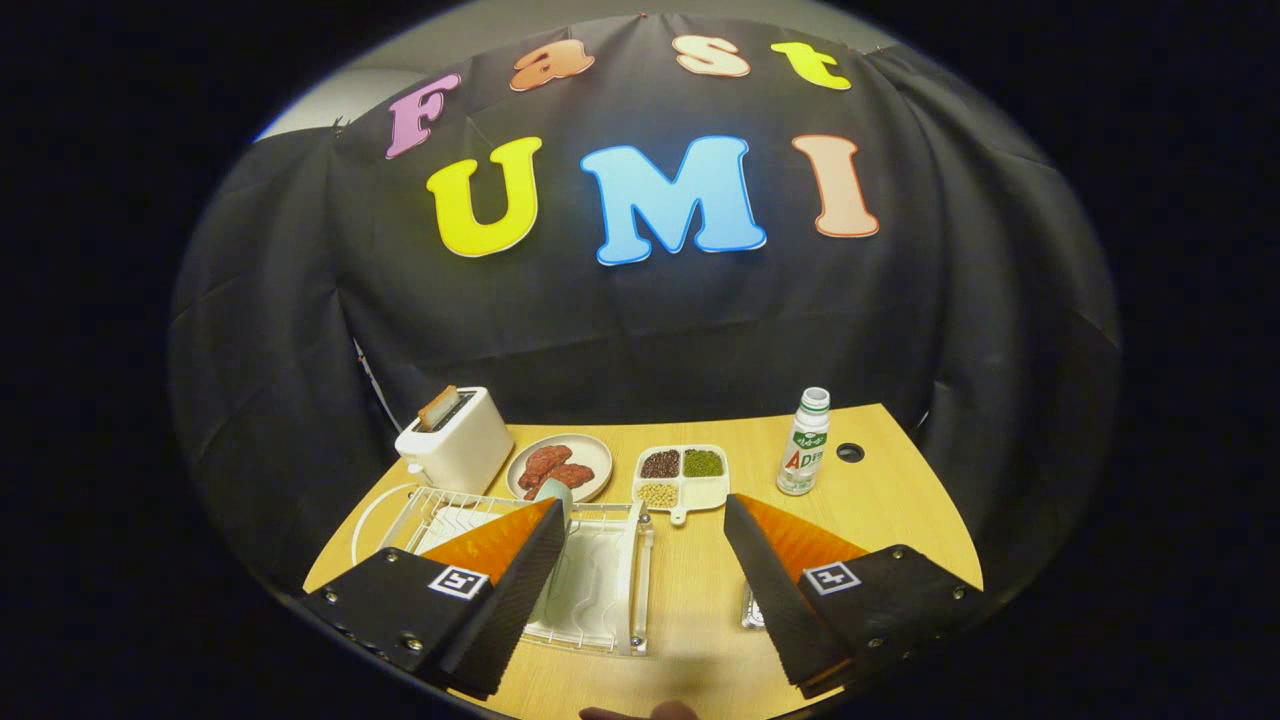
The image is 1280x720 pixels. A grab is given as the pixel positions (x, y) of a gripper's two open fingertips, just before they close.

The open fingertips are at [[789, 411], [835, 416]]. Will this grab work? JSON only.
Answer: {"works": true}

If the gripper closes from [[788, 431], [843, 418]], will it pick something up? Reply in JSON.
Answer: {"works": false, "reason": "slips"}

